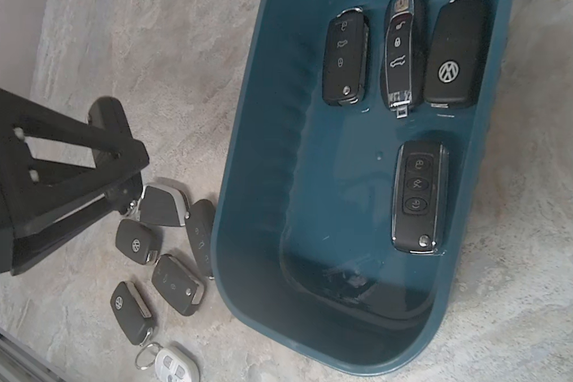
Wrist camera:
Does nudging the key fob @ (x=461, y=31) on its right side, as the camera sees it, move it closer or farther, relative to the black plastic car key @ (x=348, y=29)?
closer
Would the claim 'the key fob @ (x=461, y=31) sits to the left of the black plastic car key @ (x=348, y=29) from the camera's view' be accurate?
no
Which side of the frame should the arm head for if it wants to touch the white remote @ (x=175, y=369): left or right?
left
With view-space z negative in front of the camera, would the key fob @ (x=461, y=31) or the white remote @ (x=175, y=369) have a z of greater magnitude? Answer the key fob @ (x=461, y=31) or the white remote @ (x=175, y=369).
the white remote
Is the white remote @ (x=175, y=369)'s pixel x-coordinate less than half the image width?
yes
